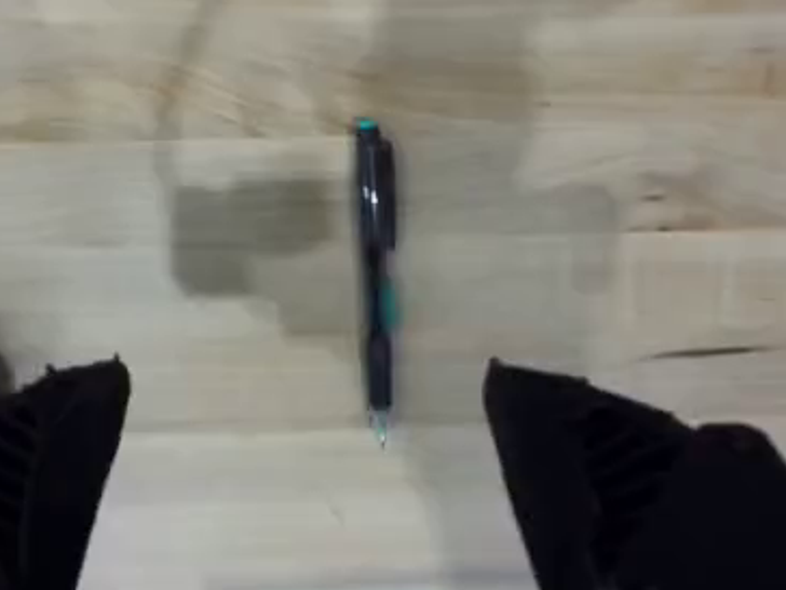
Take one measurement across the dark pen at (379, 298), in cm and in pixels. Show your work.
Actual size ≈ 15.0 cm
Endpoints: (372, 121), (385, 443)
Size in the image = sqrt((385 - 372)^2 + (443 - 121)^2) = 322 px
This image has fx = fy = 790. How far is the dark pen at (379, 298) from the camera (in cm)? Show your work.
Depth = focal length * actual size / size in the image = 790 * 15.0 / 322 = 36.8 cm
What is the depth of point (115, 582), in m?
0.40
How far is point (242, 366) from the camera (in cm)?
36.9
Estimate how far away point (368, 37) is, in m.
0.33
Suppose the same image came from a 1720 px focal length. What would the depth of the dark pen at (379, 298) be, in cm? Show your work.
Depth = focal length * actual size / size in the image = 1720 * 15.0 / 322 = 80.1 cm
